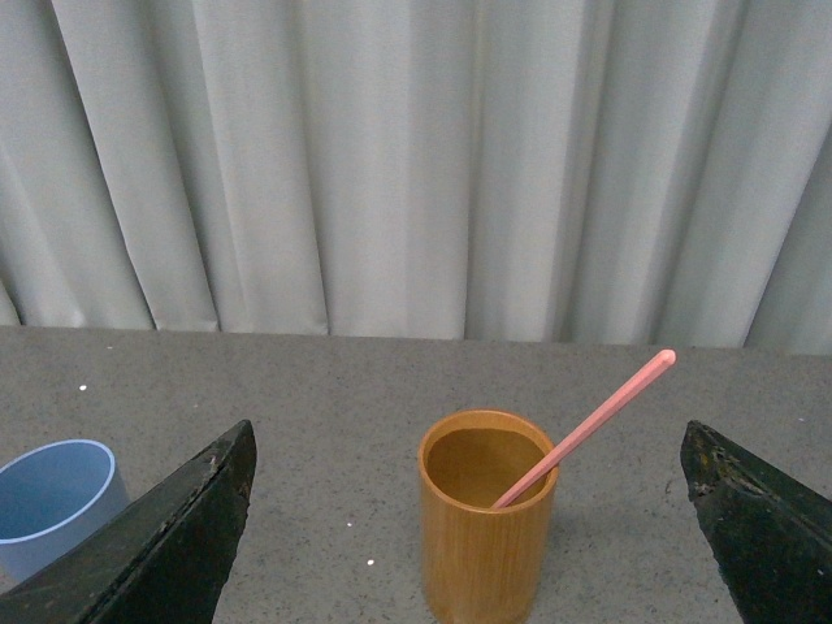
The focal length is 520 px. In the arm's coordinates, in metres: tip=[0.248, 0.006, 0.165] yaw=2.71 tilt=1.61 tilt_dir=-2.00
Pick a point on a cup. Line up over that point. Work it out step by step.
Cup: at (481, 551)
Spot straight below the gripper: below the picture
Gap right in the picture ≈ 0.022 m
Gap up in the picture ≈ 0.117 m
Picture right, in the arm's axes = (cos(yaw), sin(yaw)) = (cos(2.71), sin(2.71)) = (-0.908, 0.418)
Picture up, in the arm's axes = (-sin(yaw), cos(yaw)) = (-0.418, -0.908)
Move = gap right * picture right + gap up * picture up = 0.022 * (-0.908, 0.418) + 0.117 * (-0.418, -0.908) = (-0.069, -0.097) m
Goal = tip + move = (0.248, 0.006) + (-0.069, -0.097) = (0.179, -0.091) m
Distance to move = sqrt((-0.069)^2 + (-0.097)^2) = 0.119 m
Already lined up (within 0.02 m)? 0.119 >= 0.02, so no
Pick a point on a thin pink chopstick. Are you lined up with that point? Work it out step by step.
Thin pink chopstick: at (666, 358)
Spot straight below the gripper: below the picture
Gap right in the picture ≈ 0.105 m
Gap up in the picture ≈ 0.125 m
Picture right, in the arm's axes = (cos(yaw), sin(yaw)) = (cos(2.71), sin(2.71)) = (-0.908, 0.418)
Picture up, in the arm's axes = (-sin(yaw), cos(yaw)) = (-0.418, -0.908)
Move = gap right * picture right + gap up * picture up = 0.105 * (-0.908, 0.418) + 0.125 * (-0.418, -0.908) = (-0.148, -0.070) m
Goal = tip + move = (0.248, 0.006) + (-0.148, -0.070) = (0.100, -0.064) m
Distance to move = sqrt((-0.148)^2 + (-0.070)^2) = 0.164 m
Lined up (within 0.02 m)? 0.164 >= 0.02, so no
